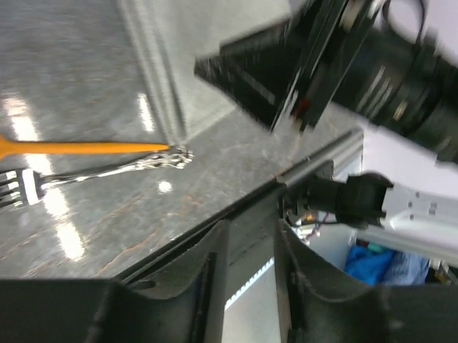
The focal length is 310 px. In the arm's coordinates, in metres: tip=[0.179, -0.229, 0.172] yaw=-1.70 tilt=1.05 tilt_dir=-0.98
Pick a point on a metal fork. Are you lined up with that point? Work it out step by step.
Metal fork: pixel (23, 186)
Going straight down, the gripper lands at: (88, 178)
Gap right in the picture ≈ -0.045 m
Gap up in the picture ≈ 0.003 m
Picture right, in the arm's axes = (cos(yaw), sin(yaw)) = (cos(-1.70), sin(-1.70)) = (-0.129, -0.992)
Picture up, in the arm's axes = (-sin(yaw), cos(yaw)) = (0.992, -0.129)
Move = gap right × picture right + gap up × picture up = -0.045 × (-0.129, -0.992) + 0.003 × (0.992, -0.129) = (0.009, 0.044) m
Target = tip + move = (0.179, -0.229) + (0.009, 0.044) = (0.188, -0.185) m
Length of the move = √(0.009² + 0.044²) = 0.045 m
Lined up (within 0.02 m)? 0.045 ≥ 0.02, so no
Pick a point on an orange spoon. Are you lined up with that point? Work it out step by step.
Orange spoon: pixel (9, 147)
Going straight down, the gripper lands at: (88, 178)
Gap right in the picture ≈ -0.050 m
Gap up in the picture ≈ 0.032 m
Picture right, in the arm's axes = (cos(yaw), sin(yaw)) = (cos(-1.70), sin(-1.70)) = (-0.129, -0.992)
Picture up, in the arm's axes = (-sin(yaw), cos(yaw)) = (0.992, -0.129)
Move = gap right × picture right + gap up × picture up = -0.050 × (-0.129, -0.992) + 0.032 × (0.992, -0.129) = (0.038, 0.045) m
Target = tip + move = (0.179, -0.229) + (0.038, 0.045) = (0.217, -0.184) m
Length of the move = √(0.038² + 0.045²) = 0.059 m
Lined up (within 0.02 m)? 0.059 ≥ 0.02, so no
